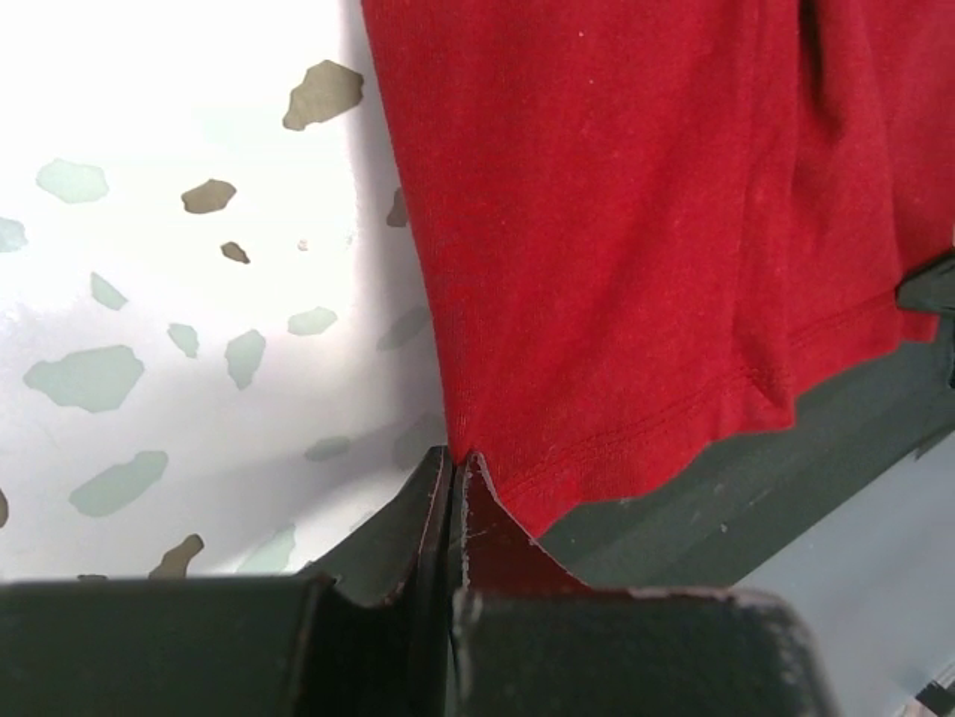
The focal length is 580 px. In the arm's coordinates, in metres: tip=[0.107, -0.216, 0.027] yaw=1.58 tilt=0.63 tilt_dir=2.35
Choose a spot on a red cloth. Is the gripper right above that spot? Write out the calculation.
Red cloth: pixel (675, 205)
Where the gripper would land: (423, 423)
Error right in the image ≈ 0.078 m
Error up in the image ≈ 0.056 m
Image right, in the arm's axes = (cos(yaw), sin(yaw)) = (cos(1.58), sin(1.58)) = (-0.009, 1.000)
Image up, in the arm's axes = (-sin(yaw), cos(yaw)) = (-1.000, -0.009)
Move = error right × image right + error up × image up = 0.078 × (-0.009, 1.000) + 0.056 × (-1.000, -0.009) = (-0.057, 0.077) m
Target = tip + move = (0.107, -0.216) + (-0.057, 0.077) = (0.050, -0.139) m
Length of the move = √((-0.057)² + 0.077²) = 0.096 m
Lined up (within 0.02 m)? 0.096 ≥ 0.02, so no
